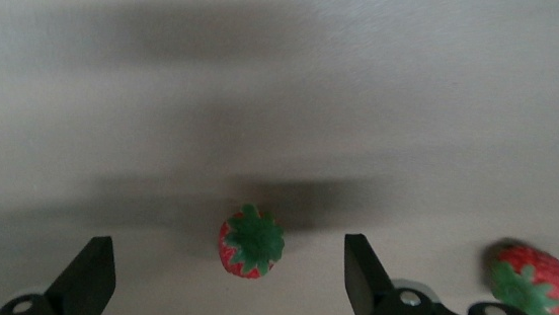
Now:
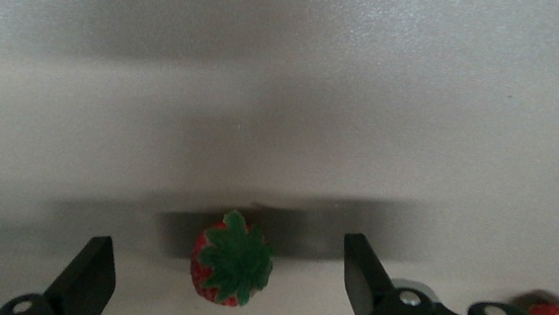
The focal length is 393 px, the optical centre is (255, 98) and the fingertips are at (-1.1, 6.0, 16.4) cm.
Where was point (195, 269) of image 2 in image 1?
[222, 251]
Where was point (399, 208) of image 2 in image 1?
[380, 184]
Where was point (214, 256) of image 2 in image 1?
[235, 238]
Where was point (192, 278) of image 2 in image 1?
[220, 256]
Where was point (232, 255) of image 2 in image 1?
[250, 236]
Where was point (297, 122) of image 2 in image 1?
[289, 117]
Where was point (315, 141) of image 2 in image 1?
[305, 134]
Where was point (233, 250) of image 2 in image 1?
[250, 232]
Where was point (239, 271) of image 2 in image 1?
[257, 248]
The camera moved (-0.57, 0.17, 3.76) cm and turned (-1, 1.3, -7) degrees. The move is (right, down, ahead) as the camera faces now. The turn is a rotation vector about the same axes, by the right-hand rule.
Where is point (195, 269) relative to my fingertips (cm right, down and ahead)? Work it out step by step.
Same point in image 1: (222, 251)
Lens distortion: small
Without the rotation = (222, 251) rotated by (1, -1.3, 7) degrees = (195, 238)
Parallax in y = 238 - 269 = -31 px
Pixels from centre = 238 - 98 = 140 px
Depth = (focal length × move down - pixels from centre × move ahead) / parallax = (393 × 0.17 - 140 × 3.76) / (-31) = (66.81 - 526.4) / (-31) = -459.59 / (-31) = 14.8 cm
Right of the camera = (x - centre x) × depth / focal length = (195 - 255) × 14.8 / 393 = -2.3 cm
Down from the camera = (y - centre y) × depth / focal length = (269 - 98) × 14.8 / 393 = 6.4 cm
Offset = (right, down, depth) - fingertips = (-2.3, 6.4, 14.8) - (-1.1, 6.0, 16.4) = (-1.2, 0.4, -1.6) cm
Between the fingers? yes
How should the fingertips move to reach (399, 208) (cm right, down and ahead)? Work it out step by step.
Same point in image 1: (380, 184)
Lens distortion: small
Without the rotation = (380, 184) rotated by (1, -1.3, 7) degrees = (359, 190)
Parallax in x = 359 - 399 = -40 px
Pixels from centre = 359 - 255 = 104 px
Depth = (focal length × move right - pixels from centre × move ahead) / parallax = (393 × (-0.57) - 104 × 3.76) / (-40) = (-224.01 - 391.04) / (-40) = -615.05 / (-40) = 15.4 cm
Right of the camera = (x - centre x) × depth / focal length = (399 - 255) × 15.4 / 393 = 5.6 cm
Down from the camera = (y - centre y) × depth / focal length = (208 - 98) × 15.4 / 393 = 4.3 cm
Offset = (right, down, depth) - fingertips = (5.6, 4.3, 15.4) - (-1.1, 6.0, 16.4) = (6.7, -1.7, -1.0) cm
Between the fingers? no
